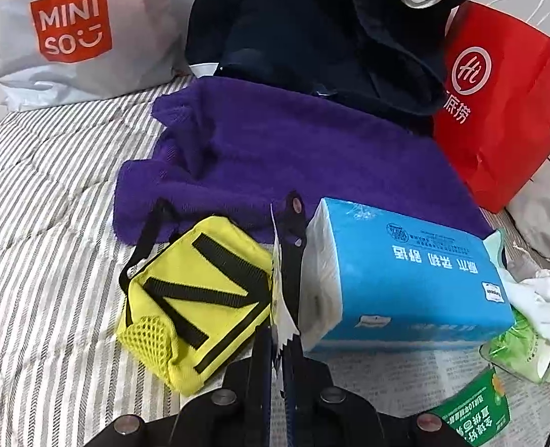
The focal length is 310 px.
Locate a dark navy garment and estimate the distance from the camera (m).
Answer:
(320, 16), 0.359 m

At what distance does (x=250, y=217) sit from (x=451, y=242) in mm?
146

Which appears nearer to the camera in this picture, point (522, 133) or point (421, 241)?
point (421, 241)

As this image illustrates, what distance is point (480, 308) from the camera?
6.61 inches

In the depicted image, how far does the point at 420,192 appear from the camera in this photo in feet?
1.096

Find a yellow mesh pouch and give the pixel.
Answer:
(193, 299)

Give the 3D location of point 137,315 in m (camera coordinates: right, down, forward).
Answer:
(-0.073, 0.047, 0.146)

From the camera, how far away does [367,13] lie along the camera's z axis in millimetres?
309

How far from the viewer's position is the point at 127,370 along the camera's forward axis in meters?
0.144

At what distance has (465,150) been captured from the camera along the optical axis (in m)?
0.361

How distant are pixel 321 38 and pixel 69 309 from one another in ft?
1.426

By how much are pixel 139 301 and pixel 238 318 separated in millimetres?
57

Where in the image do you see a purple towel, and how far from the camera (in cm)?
(279,147), 31.8 cm

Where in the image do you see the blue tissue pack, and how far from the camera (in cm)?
(401,279), 16.4 cm

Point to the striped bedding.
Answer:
(1,284)

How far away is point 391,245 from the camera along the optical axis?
178 mm

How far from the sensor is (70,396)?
0.403ft

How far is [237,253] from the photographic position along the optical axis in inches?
7.52

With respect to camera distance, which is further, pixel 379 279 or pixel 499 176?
pixel 499 176

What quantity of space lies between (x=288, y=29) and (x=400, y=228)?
334mm

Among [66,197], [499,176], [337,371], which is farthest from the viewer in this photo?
[499,176]

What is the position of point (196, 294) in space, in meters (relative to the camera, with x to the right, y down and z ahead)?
(-0.046, 0.041, 0.173)

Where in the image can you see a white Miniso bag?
[77,6]
